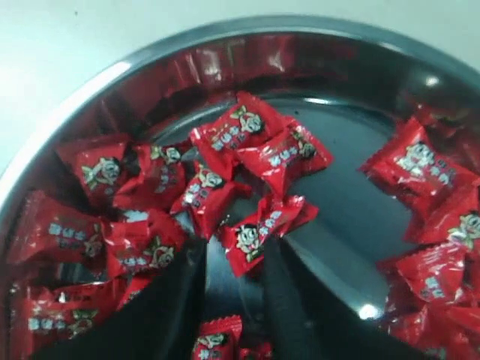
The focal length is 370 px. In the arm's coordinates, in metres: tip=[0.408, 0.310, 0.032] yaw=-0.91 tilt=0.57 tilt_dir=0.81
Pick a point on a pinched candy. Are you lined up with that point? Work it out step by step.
Pinched candy: pixel (219, 335)
Going straight down, the gripper lands at: (242, 259)
Offset right in the image: about -0.008 m
Offset up in the image: about -0.028 m
Image right, in the arm's axes = (cos(yaw), sin(yaw)) = (cos(-0.91), sin(-0.91)) = (0.614, -0.790)
Image up, in the arm's axes = (-sin(yaw), cos(yaw)) = (0.790, 0.614)
Move = offset right * image right + offset up * image up = -0.008 * (0.614, -0.790) + (-0.028) * (0.790, 0.614) = (-0.027, -0.011) m
Goal = tip + move = (0.408, 0.310) + (-0.027, -0.011) = (0.381, 0.299) m
Length of the move = sqrt((-0.027)^2 + (-0.011)^2) = 0.029 m
Lined up (within 0.02 m)? 0.029 >= 0.02, so no
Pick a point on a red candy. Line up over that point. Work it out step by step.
Red candy: pixel (252, 121)
Going straight down, the gripper lands at: (242, 259)
Offset right in the image: about 0.003 m
Offset up in the image: about 0.060 m
Image right, in the arm's axes = (cos(yaw), sin(yaw)) = (cos(-0.91), sin(-0.91)) = (0.614, -0.790)
Image up, in the arm's axes = (-sin(yaw), cos(yaw)) = (0.790, 0.614)
Move = offset right * image right + offset up * image up = 0.003 * (0.614, -0.790) + 0.060 * (0.790, 0.614) = (0.049, 0.034) m
Goal = tip + move = (0.408, 0.310) + (0.049, 0.034) = (0.457, 0.344) m
Length of the move = sqrt(0.049^2 + 0.034^2) = 0.060 m
Lined up to begin with (within 0.02 m)? 0.060 >= 0.02, so no
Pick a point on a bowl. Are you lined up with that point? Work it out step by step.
Bowl: pixel (347, 78)
Going straight down, the gripper lands at: (242, 259)
Offset right in the image: about 0.047 m
Offset up in the image: about 0.080 m
Image right, in the arm's axes = (cos(yaw), sin(yaw)) = (cos(-0.91), sin(-0.91)) = (0.614, -0.790)
Image up, in the arm's axes = (-sin(yaw), cos(yaw)) = (0.790, 0.614)
Move = offset right * image right + offset up * image up = 0.047 * (0.614, -0.790) + 0.080 * (0.790, 0.614) = (0.092, 0.012) m
Goal = tip + move = (0.408, 0.310) + (0.092, 0.012) = (0.500, 0.322) m
Length of the move = sqrt(0.092^2 + 0.012^2) = 0.093 m
Lined up (within 0.02 m)? 0.093 >= 0.02, so no
